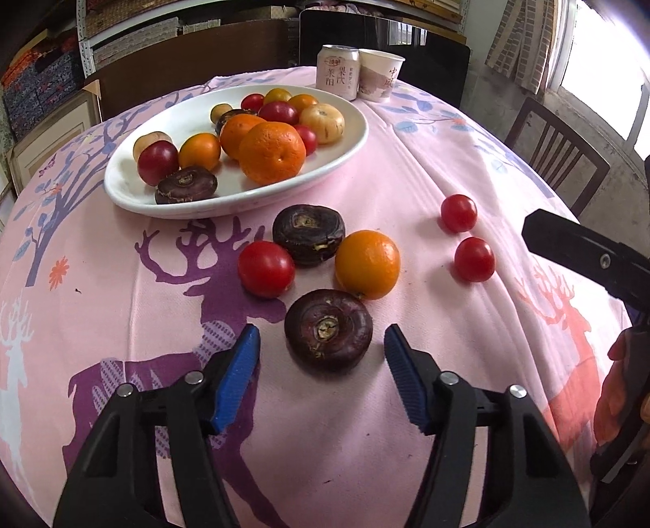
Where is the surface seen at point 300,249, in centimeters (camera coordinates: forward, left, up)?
(13.3, 1.1, 1.0)

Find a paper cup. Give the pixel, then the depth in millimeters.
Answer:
(379,75), 284 millimeters

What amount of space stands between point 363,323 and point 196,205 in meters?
0.11

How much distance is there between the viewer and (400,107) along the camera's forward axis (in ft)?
1.04

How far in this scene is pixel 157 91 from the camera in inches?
25.89

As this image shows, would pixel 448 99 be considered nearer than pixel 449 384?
No

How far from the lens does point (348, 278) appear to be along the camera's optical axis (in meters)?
0.13

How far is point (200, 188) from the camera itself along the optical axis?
144mm

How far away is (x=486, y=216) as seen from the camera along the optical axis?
0.19m

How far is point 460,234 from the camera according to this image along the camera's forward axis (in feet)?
0.58

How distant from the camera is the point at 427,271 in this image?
0.507 ft

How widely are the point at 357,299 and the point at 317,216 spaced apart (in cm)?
5.5

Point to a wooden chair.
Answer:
[557,154]

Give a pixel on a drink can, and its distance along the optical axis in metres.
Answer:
(337, 70), 0.271 metres

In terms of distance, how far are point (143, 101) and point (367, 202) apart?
3.605ft

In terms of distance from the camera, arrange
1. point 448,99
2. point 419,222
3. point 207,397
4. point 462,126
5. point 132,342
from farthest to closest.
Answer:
point 448,99
point 462,126
point 419,222
point 132,342
point 207,397

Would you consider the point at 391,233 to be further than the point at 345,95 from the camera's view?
No

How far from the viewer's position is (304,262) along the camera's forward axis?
0.14 m

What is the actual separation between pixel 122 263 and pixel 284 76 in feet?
1.48

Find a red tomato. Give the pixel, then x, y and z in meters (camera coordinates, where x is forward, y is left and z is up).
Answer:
(265,268), at (0.120, 0.027, 0.000)

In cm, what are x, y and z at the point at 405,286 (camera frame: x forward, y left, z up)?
(14.7, -5.1, -1.1)

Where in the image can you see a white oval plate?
[121,191]

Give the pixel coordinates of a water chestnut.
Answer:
(308, 234)
